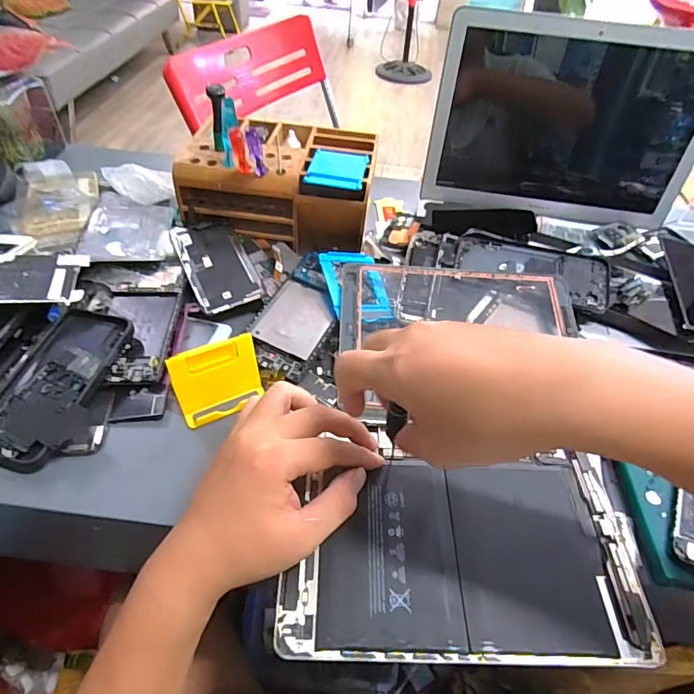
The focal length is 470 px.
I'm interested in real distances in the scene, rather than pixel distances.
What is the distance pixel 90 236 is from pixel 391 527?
0.423 m

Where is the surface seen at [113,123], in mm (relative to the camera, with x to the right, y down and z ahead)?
(-1127, -1080, 2252)

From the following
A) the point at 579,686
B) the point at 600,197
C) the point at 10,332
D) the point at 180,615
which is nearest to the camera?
the point at 180,615

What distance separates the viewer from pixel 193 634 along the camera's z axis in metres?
0.293

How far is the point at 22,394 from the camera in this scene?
38.3 centimetres

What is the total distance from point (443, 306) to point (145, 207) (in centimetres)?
36.1

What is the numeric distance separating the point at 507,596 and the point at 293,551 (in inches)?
5.73

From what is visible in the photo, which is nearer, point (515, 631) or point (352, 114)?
point (515, 631)

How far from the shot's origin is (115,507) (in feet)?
1.167

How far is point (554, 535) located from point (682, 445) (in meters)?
0.168

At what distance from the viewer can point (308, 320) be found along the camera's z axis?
0.462 metres

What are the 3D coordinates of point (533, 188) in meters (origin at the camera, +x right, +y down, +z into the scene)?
(0.300, -0.255, 0.749)

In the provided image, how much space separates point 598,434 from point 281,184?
0.397m

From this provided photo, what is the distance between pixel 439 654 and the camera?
27.8cm

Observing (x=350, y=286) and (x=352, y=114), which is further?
(x=352, y=114)

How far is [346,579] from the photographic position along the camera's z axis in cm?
30.6

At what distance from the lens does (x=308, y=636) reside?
0.286 metres

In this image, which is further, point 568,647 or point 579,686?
point 579,686

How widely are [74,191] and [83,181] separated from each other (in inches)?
0.96

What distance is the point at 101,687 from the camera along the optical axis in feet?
0.884

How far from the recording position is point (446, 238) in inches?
21.87

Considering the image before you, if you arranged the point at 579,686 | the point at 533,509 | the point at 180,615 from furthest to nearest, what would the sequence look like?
the point at 579,686 > the point at 533,509 > the point at 180,615

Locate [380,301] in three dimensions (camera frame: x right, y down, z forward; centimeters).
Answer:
(3.6, -4.8, 49.6)
